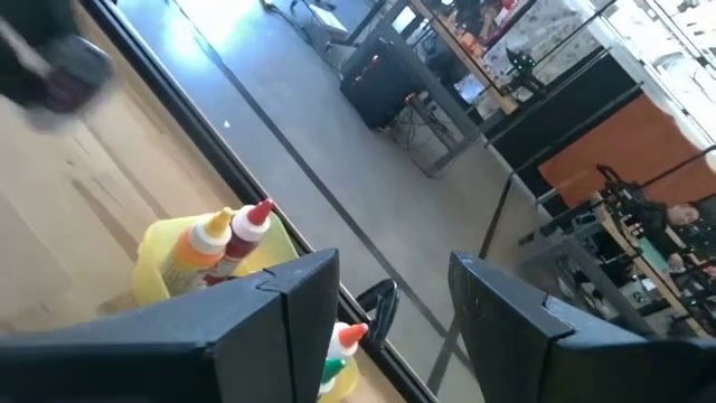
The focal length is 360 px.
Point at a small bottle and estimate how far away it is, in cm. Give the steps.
Pixel: (199, 246)
Edge pixels: (180, 235), (215, 264)
Span in pixels = √((215 − 180)² + (264 − 235)²) = 45 px
Physical span ≈ 3.3 cm
Distance from the camera = focal length × physical span ÷ span in pixels = 360 × 3.3 ÷ 45 = 26.4 cm
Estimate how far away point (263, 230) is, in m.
0.299
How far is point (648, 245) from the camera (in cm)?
278.1
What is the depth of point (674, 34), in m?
3.436
